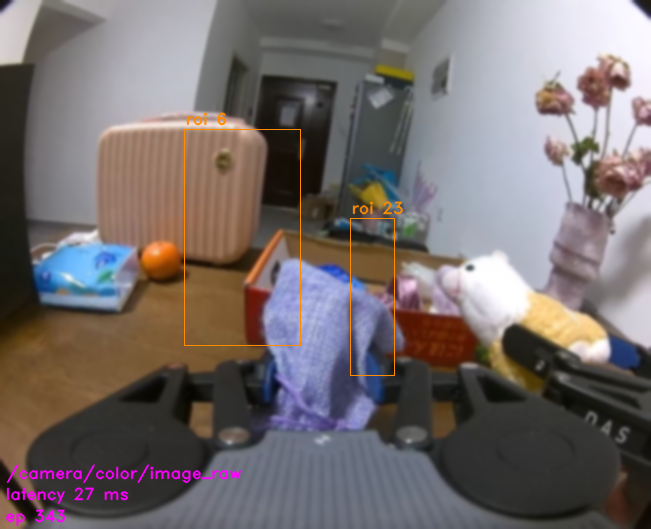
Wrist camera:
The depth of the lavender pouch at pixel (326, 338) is 0.12 metres.
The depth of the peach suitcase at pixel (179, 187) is 0.44 metres.
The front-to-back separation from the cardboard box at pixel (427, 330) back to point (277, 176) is 4.36 metres.
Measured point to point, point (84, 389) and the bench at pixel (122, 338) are 0.09 metres apart.
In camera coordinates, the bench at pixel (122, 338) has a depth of 0.28 metres.
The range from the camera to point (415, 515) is 0.04 metres.
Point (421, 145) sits 2.35 metres from the camera.
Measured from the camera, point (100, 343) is 0.26 metres away.
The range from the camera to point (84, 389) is 0.20 metres.
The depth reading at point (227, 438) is 0.06 metres.
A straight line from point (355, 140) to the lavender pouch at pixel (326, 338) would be 3.01 metres long.
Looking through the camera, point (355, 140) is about 2.81 metres away.
